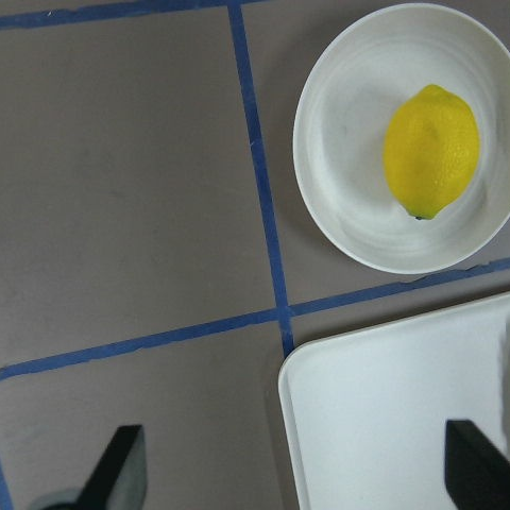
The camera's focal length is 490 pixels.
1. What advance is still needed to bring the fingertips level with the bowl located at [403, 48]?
24.1 cm
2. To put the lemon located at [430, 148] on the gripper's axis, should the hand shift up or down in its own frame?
up
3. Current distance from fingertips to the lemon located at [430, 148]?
24.1 cm
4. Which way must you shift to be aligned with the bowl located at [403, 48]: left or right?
right
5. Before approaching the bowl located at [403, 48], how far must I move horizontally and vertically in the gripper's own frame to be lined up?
10.1 cm right and 19.1 cm up
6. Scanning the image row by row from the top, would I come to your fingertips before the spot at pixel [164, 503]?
yes
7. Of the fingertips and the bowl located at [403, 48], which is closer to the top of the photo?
the bowl located at [403, 48]
